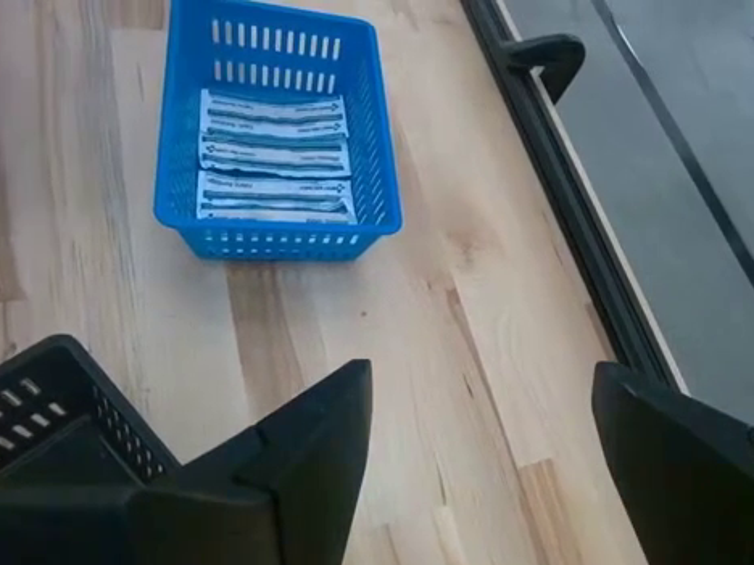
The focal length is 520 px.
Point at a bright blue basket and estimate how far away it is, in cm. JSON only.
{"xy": [252, 49], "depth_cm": 31.8}
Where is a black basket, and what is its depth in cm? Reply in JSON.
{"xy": [41, 425], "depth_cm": 21.9}
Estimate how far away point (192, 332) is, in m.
0.266
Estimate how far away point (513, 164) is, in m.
0.387
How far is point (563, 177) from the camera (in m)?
0.378
